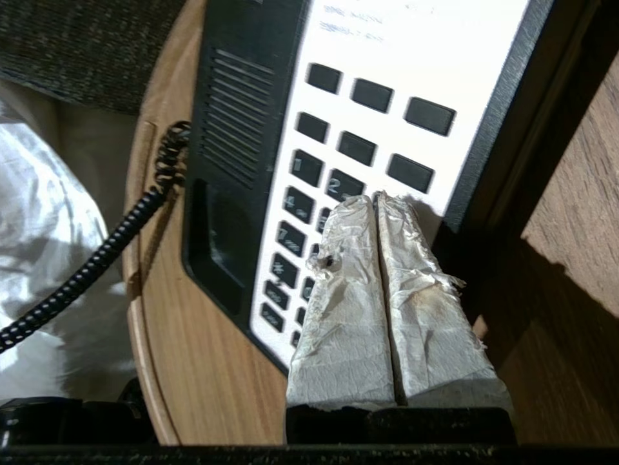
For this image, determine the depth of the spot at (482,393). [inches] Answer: Roughly 2.6 in from the viewpoint.
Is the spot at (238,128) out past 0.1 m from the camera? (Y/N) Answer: Y
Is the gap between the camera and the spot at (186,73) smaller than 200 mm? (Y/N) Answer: N
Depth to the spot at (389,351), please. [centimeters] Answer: About 7.4 cm.
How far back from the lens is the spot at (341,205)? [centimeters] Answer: About 11.3 cm.
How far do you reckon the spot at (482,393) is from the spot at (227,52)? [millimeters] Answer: 167 mm
